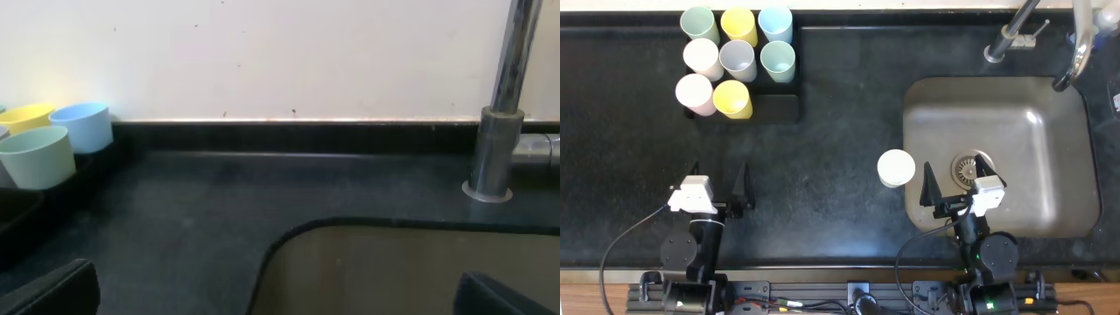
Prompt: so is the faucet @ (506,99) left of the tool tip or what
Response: No

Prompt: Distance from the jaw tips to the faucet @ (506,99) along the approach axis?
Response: 26.6 centimetres

